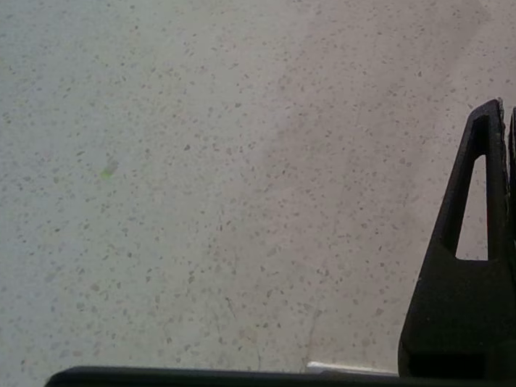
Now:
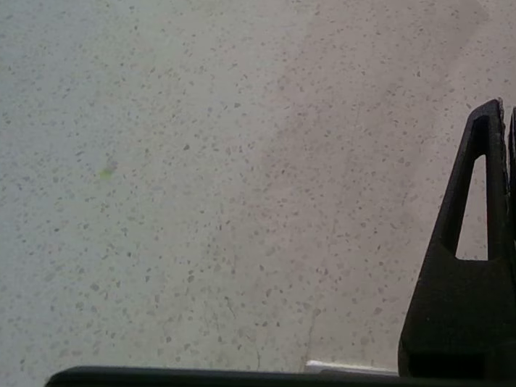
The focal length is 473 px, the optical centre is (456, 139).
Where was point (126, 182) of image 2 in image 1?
[127, 182]
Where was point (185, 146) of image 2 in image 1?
[186, 146]
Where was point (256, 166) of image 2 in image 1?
[257, 166]
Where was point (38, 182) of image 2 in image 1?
[39, 183]
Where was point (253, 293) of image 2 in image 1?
[253, 294]
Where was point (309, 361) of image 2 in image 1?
[309, 362]
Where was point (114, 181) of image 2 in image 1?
[114, 181]
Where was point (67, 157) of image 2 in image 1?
[68, 157]
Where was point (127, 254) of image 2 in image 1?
[128, 254]
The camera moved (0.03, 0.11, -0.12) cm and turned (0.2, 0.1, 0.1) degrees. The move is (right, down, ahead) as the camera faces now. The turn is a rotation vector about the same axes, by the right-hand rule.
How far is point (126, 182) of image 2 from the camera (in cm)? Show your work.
In image 1: (127, 182)
Lens distortion: too large to triangulate
Estimated depth: about 29.1 cm
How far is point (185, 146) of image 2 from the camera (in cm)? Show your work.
In image 1: (186, 146)
Lens distortion: small
Without the rotation = (186, 146) rotated by (-0.2, -0.1, -0.1) degrees = (185, 148)
Parallax in y = 148 - 146 = 2 px, too small to triangulate
Estimated depth: about 30.4 cm
